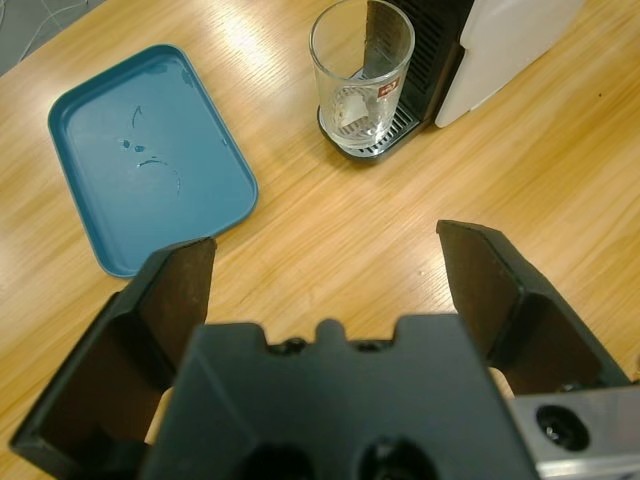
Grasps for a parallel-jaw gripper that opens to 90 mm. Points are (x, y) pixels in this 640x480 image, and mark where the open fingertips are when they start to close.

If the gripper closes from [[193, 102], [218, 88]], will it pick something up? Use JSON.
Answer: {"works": true}

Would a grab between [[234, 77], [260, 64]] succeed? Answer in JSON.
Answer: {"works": false, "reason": "misses"}

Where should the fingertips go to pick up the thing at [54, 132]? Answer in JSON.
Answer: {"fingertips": [[201, 111], [222, 100]]}

